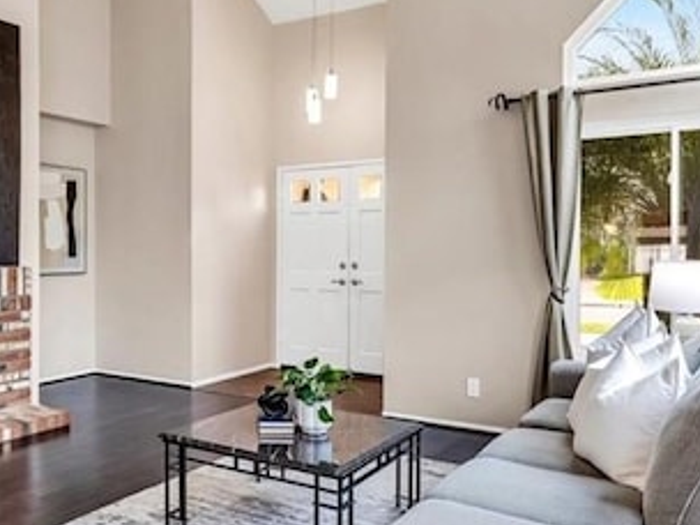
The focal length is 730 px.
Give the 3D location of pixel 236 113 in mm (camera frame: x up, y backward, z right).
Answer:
(1441, -6927, -1117)

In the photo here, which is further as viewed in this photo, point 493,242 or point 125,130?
point 125,130

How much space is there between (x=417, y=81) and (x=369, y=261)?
229cm

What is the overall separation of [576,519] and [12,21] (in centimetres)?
470

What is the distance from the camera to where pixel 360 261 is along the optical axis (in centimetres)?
725

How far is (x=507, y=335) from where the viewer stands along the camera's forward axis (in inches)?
202

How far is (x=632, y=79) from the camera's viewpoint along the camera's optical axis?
474 centimetres

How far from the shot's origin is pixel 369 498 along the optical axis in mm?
3787

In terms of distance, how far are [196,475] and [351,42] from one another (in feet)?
15.2

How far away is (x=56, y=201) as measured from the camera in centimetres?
636

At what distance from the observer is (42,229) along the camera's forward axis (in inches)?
244

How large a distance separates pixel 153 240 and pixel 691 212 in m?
4.19

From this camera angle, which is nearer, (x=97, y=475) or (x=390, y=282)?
(x=97, y=475)

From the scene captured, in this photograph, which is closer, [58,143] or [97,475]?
[97,475]

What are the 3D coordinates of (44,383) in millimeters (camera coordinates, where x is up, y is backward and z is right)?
(-1106, -6267, -2773)

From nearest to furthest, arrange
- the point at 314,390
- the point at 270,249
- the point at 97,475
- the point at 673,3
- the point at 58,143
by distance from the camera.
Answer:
the point at 314,390 → the point at 97,475 → the point at 673,3 → the point at 58,143 → the point at 270,249

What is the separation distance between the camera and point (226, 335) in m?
6.87

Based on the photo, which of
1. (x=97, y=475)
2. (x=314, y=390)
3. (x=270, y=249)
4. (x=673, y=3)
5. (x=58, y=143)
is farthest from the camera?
(x=270, y=249)

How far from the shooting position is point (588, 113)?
16.2ft

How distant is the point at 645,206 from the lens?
486 cm

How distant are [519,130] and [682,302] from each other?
1.64 meters

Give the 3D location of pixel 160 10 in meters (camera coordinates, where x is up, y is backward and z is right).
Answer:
(2.31, -6.39, -1.74)

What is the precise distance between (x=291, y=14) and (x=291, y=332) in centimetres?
325
